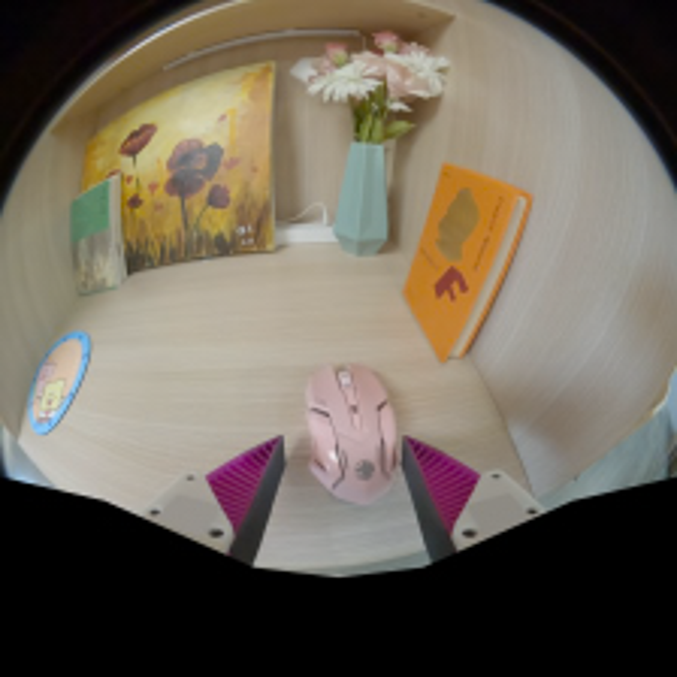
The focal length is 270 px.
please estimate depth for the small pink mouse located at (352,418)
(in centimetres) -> The camera is 17.7 cm from the small pink mouse located at (352,418).
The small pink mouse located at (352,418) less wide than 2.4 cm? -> No
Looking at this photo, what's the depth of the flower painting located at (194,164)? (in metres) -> That's 0.334 m.
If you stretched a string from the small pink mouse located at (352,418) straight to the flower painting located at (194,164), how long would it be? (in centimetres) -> Looks like 47.2 cm.
